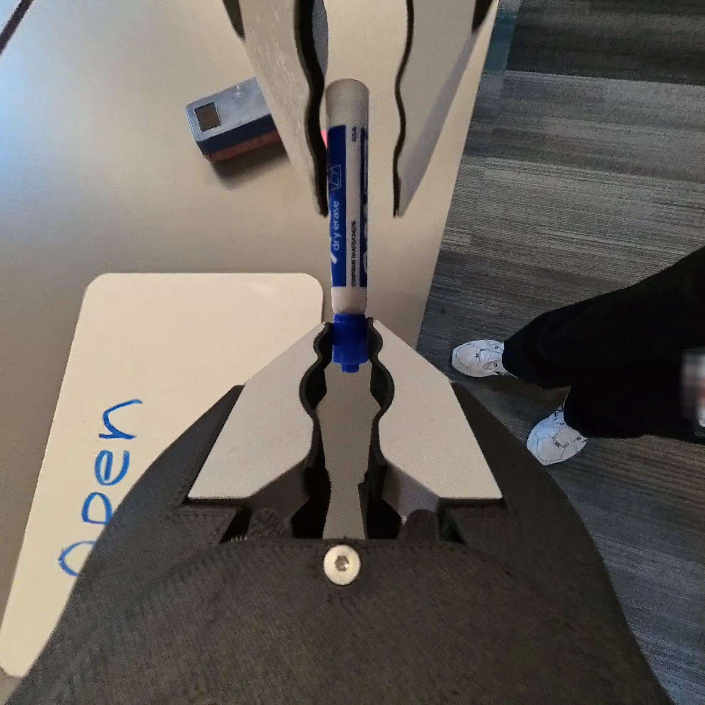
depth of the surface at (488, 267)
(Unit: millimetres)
~1042mm
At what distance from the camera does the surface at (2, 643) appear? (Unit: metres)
~0.231m
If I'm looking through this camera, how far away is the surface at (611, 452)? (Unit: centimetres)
~88.4cm
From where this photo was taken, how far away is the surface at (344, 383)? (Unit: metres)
~0.249m
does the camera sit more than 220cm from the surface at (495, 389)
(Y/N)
N
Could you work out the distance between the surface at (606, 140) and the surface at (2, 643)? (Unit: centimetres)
~175.3cm
